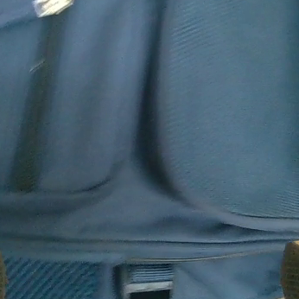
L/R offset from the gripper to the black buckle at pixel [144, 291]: 0.3 centimetres right
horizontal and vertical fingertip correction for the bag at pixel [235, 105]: 5.1 centimetres right and 0.9 centimetres up
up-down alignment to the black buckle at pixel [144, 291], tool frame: 7.7 centimetres down
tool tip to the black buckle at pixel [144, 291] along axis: 5.3 centimetres
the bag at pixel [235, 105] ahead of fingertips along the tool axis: 9.9 centimetres
